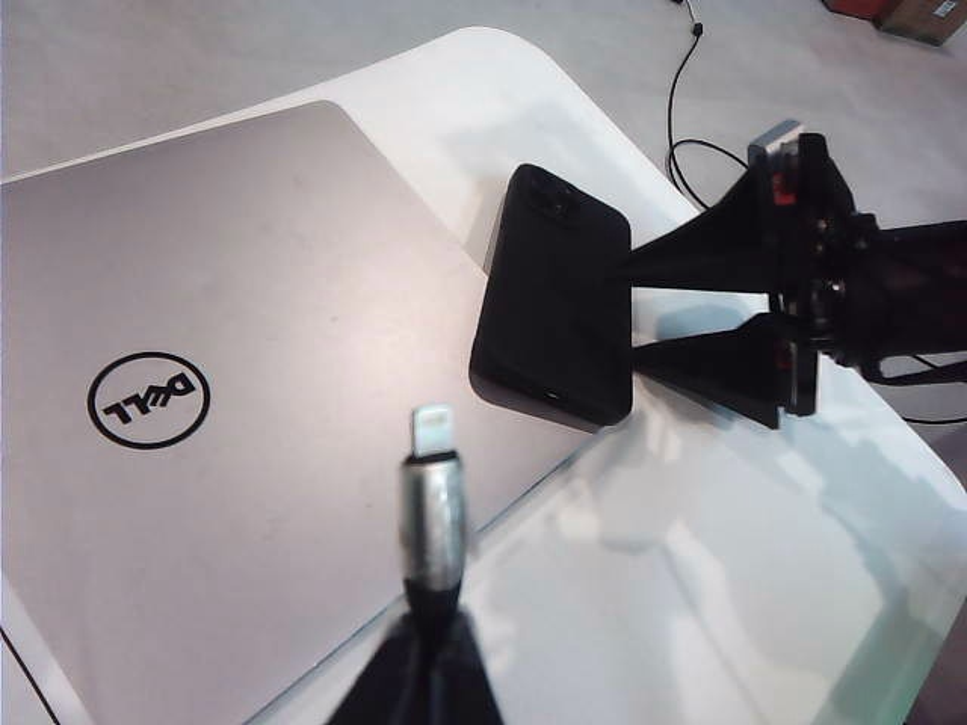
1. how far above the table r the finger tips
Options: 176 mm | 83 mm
176 mm
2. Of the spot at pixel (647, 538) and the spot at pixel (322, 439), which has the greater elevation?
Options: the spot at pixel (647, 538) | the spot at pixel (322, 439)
the spot at pixel (322, 439)
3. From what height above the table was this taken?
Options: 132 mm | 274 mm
274 mm
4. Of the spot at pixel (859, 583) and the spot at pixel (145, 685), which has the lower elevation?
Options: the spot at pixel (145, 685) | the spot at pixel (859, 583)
the spot at pixel (859, 583)
